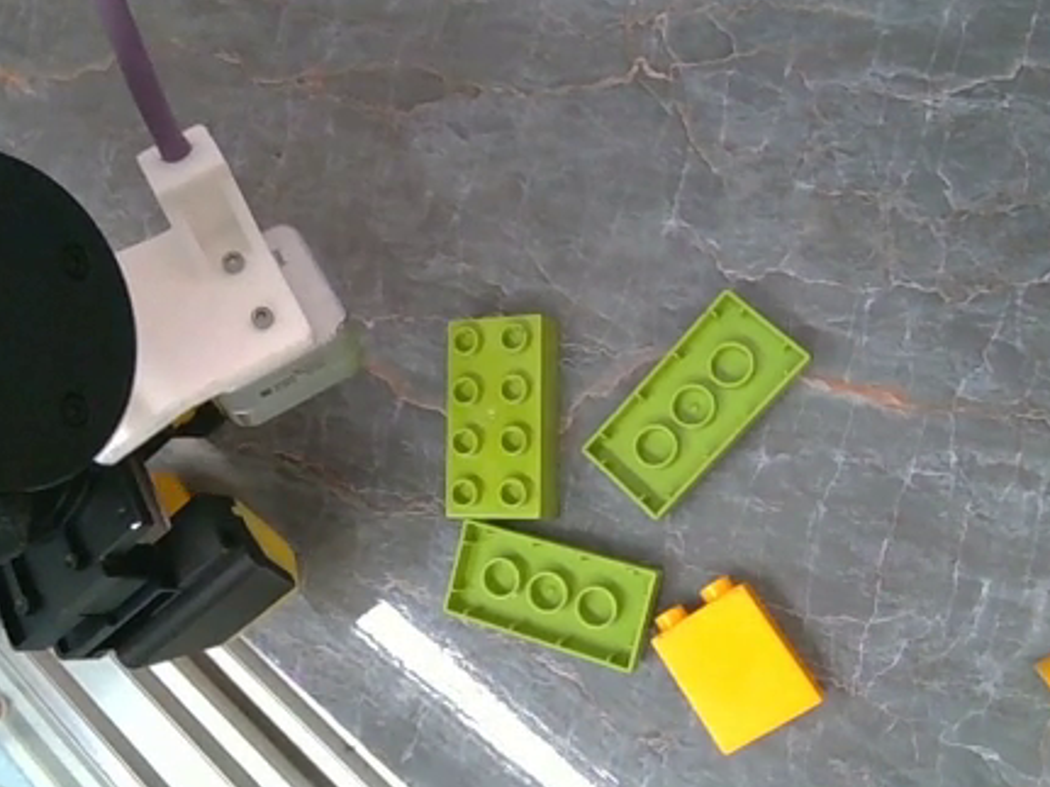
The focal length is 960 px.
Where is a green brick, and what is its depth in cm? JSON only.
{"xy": [732, 364], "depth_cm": 28.0}
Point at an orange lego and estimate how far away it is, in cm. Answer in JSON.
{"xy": [749, 685], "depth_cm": 26.7}
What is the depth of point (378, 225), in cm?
34.2
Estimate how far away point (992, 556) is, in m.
0.26
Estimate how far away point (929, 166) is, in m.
0.27
